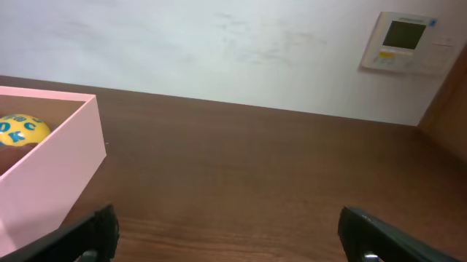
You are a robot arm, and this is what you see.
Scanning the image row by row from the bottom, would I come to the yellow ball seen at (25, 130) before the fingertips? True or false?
False.

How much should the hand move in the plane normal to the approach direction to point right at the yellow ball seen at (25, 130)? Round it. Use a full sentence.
Aligning the claw with the yellow ball seen at (25, 130) in the gripper's own frame takes 10 in to the left and 2 in down.

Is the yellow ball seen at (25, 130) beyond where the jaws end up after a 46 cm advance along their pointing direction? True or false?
false

